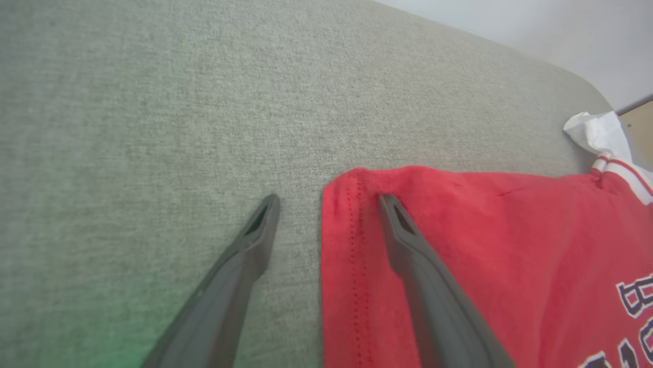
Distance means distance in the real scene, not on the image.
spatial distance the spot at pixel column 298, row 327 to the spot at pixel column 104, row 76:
11.8 centimeters
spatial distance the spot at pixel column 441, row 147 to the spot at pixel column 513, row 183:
5.5 centimeters
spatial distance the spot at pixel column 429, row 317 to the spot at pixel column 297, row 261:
4.8 centimeters
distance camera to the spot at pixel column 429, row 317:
6.3 centimeters
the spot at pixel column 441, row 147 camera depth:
15.1 centimeters
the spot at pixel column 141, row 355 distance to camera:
6.6 centimeters
